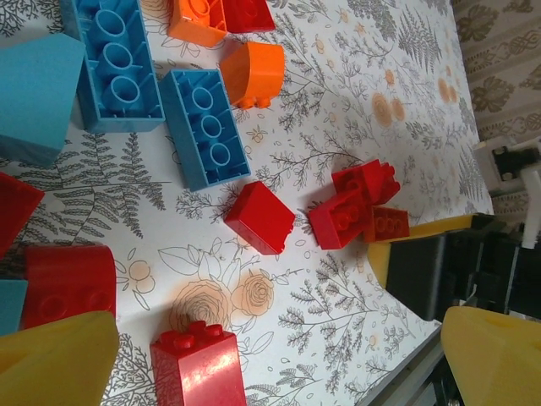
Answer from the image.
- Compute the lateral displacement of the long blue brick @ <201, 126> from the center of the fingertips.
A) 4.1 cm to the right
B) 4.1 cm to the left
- B
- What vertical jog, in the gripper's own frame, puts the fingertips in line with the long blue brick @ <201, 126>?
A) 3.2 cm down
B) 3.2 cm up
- B
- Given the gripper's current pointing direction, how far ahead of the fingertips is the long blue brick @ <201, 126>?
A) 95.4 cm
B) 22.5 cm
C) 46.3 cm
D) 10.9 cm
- D
